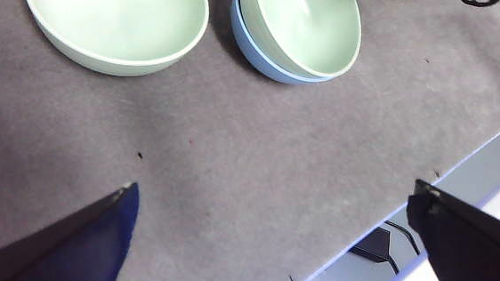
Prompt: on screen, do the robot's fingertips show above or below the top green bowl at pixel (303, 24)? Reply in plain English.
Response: The robot's fingertips appear below the top green bowl at pixel (303, 24) in the photo.

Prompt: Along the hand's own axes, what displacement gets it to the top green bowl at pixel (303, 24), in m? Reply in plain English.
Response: Estimate: 0.031 m to the right, 0.006 m up and 0.348 m forward.

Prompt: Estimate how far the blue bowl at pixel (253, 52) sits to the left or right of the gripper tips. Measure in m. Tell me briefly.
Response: Maybe 0.022 m to the left.

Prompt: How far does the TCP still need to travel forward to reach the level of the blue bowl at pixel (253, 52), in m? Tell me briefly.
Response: 0.263 m ahead.

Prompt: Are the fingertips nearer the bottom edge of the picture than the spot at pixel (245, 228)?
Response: No.

